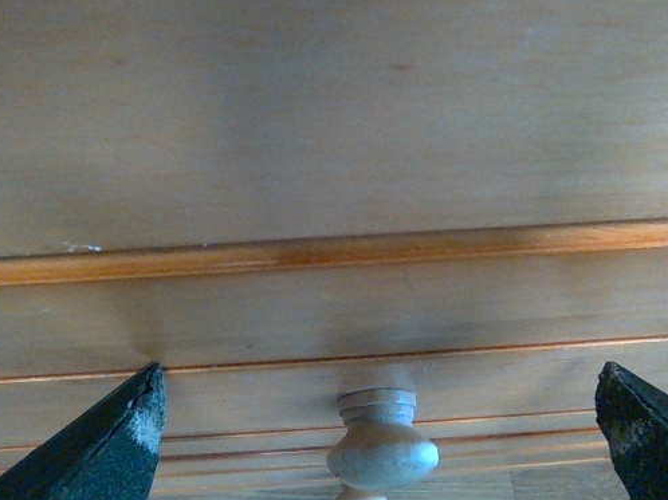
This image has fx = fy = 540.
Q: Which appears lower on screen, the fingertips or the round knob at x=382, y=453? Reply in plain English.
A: In the picture, the round knob at x=382, y=453 appears lower than the fingertips.
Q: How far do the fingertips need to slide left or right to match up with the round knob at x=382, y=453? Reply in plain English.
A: The side offset from the fingertips to the round knob at x=382, y=453 works out to 0.2 inches right.
